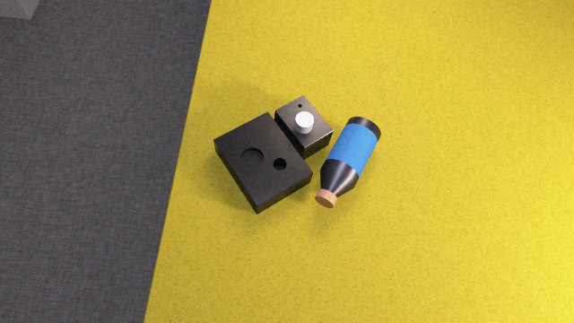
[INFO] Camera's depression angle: 64 degrees
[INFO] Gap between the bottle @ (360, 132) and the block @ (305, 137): 1.0 cm
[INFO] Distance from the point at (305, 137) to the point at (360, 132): 8.4 cm
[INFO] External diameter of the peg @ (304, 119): 2.8 cm
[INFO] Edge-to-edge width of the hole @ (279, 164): 2.1 cm
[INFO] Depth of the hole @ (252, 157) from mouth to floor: 0.9 cm
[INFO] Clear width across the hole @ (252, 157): 3.4 cm
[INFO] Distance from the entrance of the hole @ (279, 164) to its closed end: 2.8 cm
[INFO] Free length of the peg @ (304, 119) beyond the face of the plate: 1.9 cm
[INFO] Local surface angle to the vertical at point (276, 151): 90 degrees
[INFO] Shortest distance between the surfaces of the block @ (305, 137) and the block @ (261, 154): 0.6 cm
